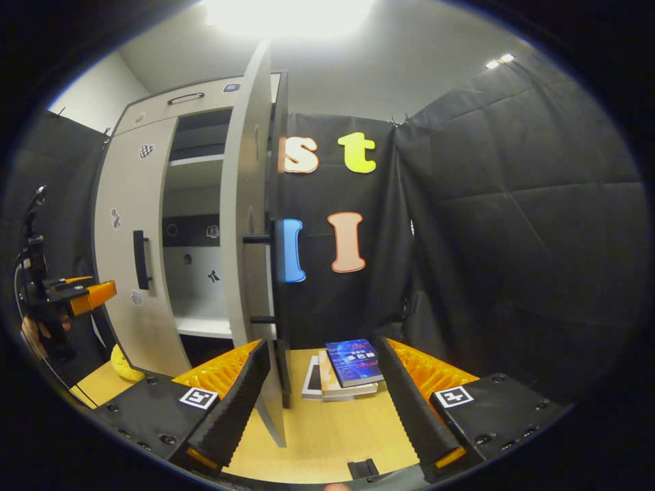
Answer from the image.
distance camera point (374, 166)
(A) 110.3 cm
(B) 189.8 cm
A
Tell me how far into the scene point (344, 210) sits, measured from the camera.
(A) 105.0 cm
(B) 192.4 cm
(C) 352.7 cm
A
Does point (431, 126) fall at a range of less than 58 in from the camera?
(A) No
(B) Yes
B
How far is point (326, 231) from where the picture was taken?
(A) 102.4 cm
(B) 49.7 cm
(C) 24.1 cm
A
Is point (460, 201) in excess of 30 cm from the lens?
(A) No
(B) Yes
B
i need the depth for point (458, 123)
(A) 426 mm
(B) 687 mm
B
